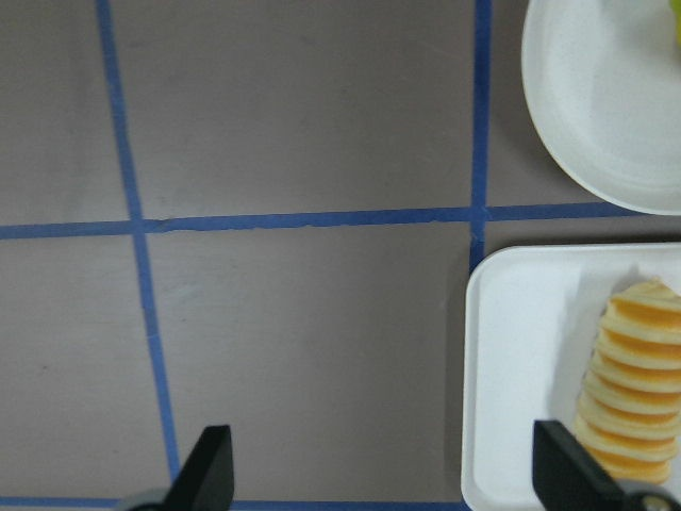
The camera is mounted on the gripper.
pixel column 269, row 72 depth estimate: 31 cm.
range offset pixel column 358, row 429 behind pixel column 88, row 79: 6 cm.
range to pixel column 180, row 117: 32 cm.
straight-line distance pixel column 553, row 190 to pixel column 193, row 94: 24 cm.
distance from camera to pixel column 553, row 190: 32 cm.
